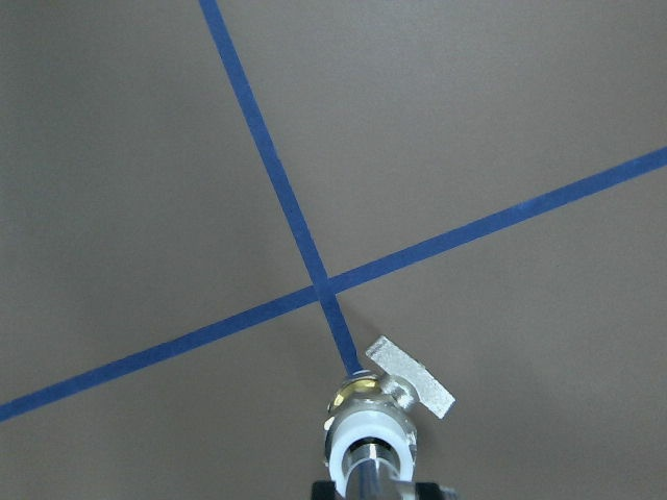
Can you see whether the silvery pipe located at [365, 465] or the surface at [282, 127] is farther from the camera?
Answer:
The surface at [282, 127] is further.
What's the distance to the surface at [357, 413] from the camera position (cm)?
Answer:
Around 22.8 cm.
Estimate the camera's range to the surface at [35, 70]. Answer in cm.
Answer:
30.2 cm or so.
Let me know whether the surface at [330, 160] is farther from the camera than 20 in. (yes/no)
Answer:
No.
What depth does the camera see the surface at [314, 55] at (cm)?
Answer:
It's about 29.1 cm away.
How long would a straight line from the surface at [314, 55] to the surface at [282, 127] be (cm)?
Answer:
They're about 4.7 cm apart.
